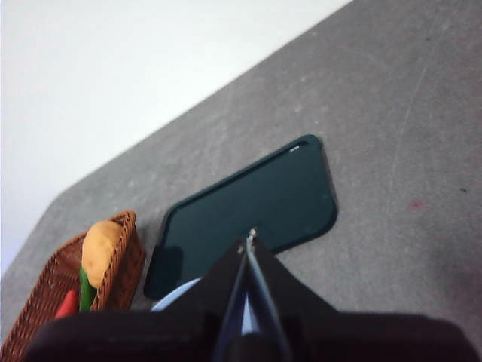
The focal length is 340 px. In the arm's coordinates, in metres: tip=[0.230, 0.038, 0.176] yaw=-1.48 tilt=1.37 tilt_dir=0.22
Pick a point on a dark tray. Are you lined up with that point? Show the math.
Dark tray: pixel (256, 204)
Spot straight below the gripper: below the picture
Gap right in the picture ≈ -0.082 m
Gap up in the picture ≈ 0.239 m
Picture right, in the arm's axes = (cos(yaw), sin(yaw)) = (cos(-1.48), sin(-1.48)) = (0.091, -0.996)
Picture up, in the arm's axes = (-sin(yaw), cos(yaw)) = (0.996, 0.091)
Move = gap right · picture right + gap up · picture up = -0.082 · (0.091, -0.996) + 0.239 · (0.996, 0.091) = (0.231, 0.103) m
New position = tip + move = (0.230, 0.038) + (0.231, 0.103) = (0.461, 0.141) m
Length of the move = √(0.231² + 0.103²) = 0.253 m
Lined up (within 0.02 m)? 0.253 ≥ 0.02, so no
